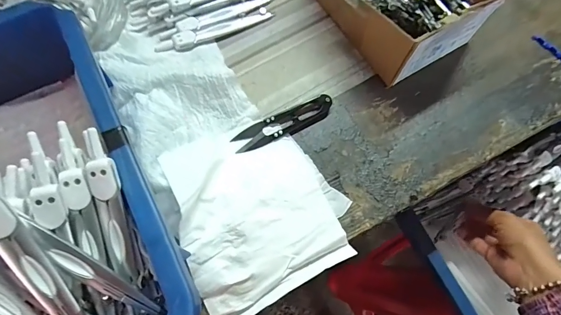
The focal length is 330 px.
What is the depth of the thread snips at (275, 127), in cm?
32.3
